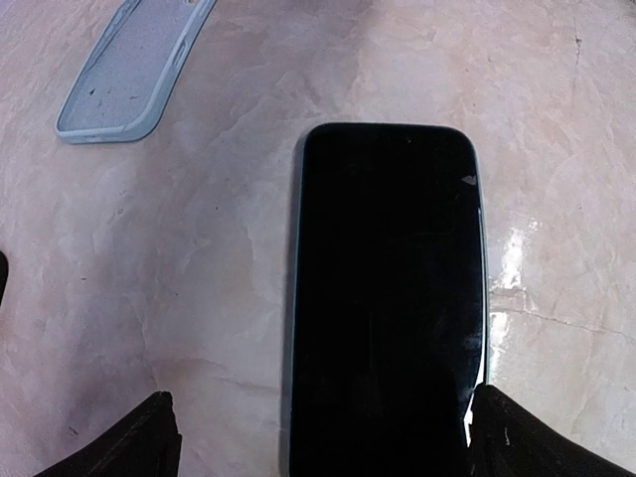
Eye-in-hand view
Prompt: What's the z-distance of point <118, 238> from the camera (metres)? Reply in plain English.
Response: In camera coordinates, point <118, 238> has a depth of 0.143 metres.

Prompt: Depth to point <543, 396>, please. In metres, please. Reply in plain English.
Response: The estimated depth of point <543, 396> from the camera is 0.111 metres.

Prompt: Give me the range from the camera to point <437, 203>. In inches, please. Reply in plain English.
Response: The distance between the lens and point <437, 203> is 5.1 inches.

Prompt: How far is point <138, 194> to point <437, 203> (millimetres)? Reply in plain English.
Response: distance from point <138, 194> to point <437, 203> is roughly 131 millimetres

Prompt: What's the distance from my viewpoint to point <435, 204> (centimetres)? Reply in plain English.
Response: The camera is separated from point <435, 204> by 12.8 centimetres.

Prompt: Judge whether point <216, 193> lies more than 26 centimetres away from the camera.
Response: nope

